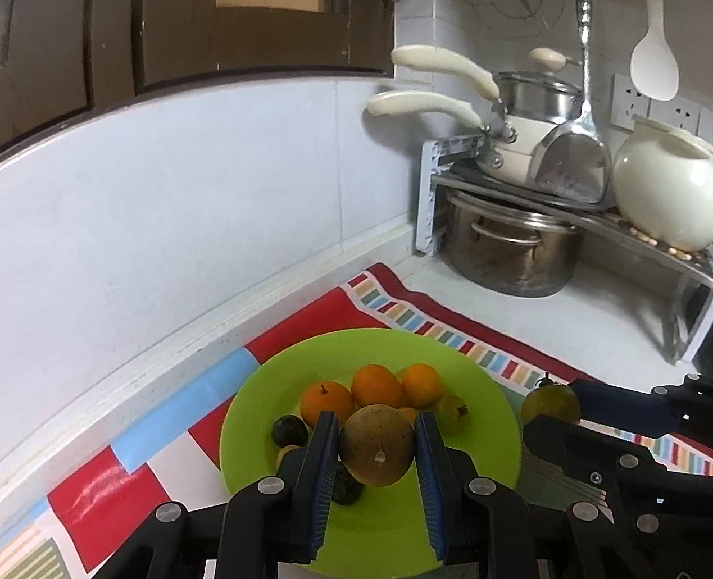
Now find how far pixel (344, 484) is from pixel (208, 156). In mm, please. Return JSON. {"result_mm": 257}
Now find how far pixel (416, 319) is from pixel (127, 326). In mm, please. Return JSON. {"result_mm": 283}
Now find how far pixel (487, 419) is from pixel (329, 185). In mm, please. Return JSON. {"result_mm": 272}
